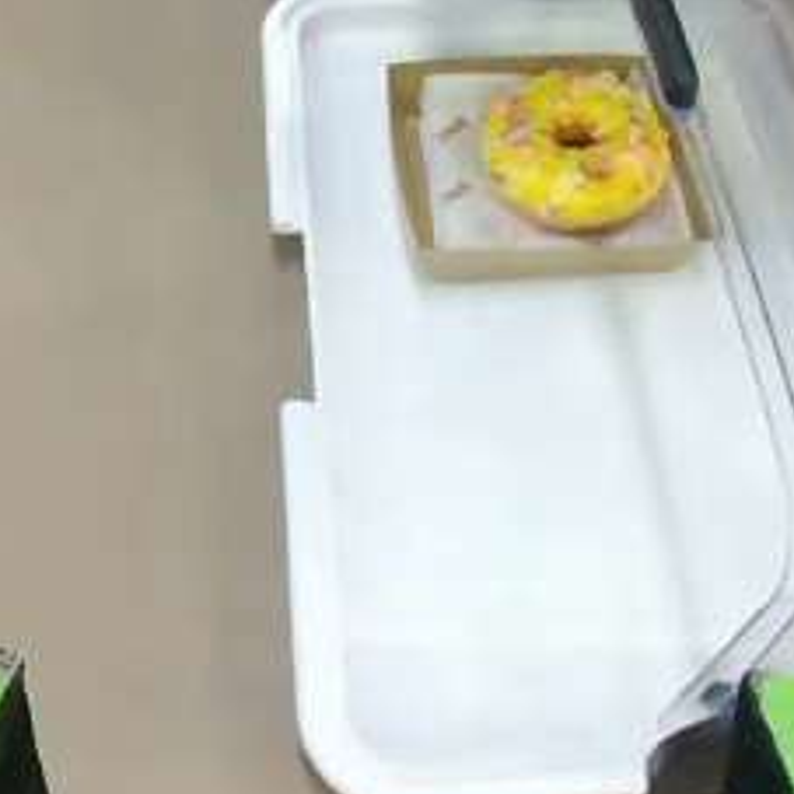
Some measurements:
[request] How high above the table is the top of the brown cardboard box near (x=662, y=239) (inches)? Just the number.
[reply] 1.0
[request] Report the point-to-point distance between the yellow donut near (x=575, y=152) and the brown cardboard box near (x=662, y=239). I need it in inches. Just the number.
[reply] 2.4
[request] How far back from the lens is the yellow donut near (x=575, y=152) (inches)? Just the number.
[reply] 24.0
